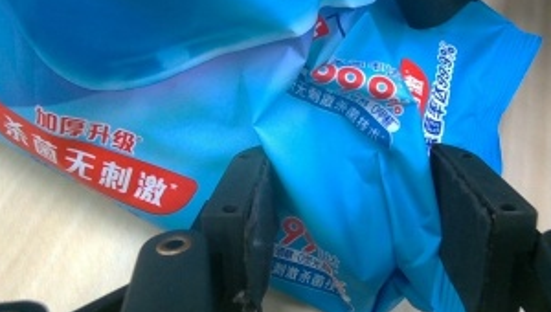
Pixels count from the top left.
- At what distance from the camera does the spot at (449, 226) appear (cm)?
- 8.1 centimeters or so.
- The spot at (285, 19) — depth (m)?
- It's 0.084 meters away.
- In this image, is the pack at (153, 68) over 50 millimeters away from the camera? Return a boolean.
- true
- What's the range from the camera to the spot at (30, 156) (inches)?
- The depth is 5.5 inches.
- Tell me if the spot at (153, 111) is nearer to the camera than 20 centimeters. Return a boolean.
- true
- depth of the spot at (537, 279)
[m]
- Close to 0.061 meters.
